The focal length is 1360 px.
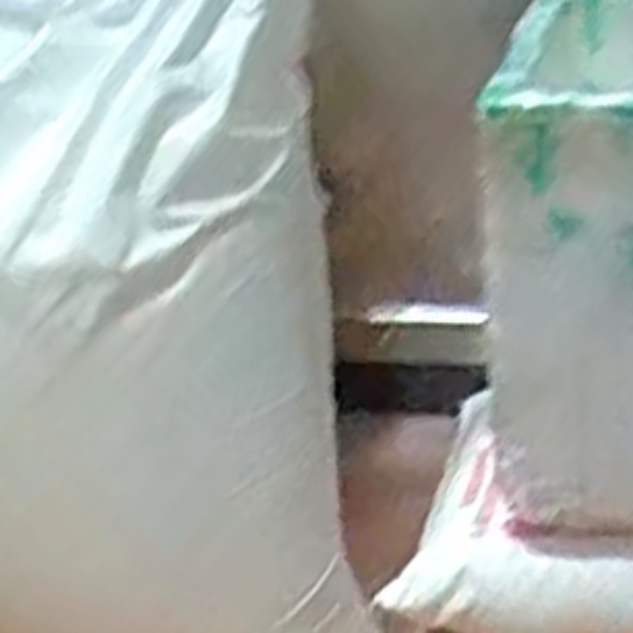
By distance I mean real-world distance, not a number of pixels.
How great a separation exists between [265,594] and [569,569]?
11.11 inches

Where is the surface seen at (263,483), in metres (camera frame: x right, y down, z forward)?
(-0.046, 0.147, 1.209)

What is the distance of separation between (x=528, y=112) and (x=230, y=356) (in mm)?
323

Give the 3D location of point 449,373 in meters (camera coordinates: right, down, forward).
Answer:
(0.168, 0.072, 1.707)

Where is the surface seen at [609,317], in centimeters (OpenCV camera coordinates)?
(24.1, 0.1, 110.9)

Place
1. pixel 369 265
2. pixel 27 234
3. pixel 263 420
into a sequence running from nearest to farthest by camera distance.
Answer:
pixel 27 234 < pixel 263 420 < pixel 369 265

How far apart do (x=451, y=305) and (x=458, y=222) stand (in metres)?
0.136

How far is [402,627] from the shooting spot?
1.276m

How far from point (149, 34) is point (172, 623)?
513mm

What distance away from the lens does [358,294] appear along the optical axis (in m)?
1.692

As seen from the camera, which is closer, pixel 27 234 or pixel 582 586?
pixel 27 234

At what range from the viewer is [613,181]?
105.1 cm

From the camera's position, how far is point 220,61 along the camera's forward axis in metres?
1.069

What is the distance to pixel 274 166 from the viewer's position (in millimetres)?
1097

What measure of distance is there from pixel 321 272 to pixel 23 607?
1.299 ft

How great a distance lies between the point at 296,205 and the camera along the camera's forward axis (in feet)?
3.737

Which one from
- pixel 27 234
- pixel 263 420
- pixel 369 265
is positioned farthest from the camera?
pixel 369 265

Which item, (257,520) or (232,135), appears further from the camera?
(257,520)

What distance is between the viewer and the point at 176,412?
1.165m

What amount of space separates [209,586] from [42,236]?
36.0cm

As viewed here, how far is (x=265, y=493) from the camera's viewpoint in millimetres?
1212

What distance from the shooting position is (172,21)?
1068 mm

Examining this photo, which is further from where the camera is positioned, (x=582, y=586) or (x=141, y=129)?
(x=582, y=586)
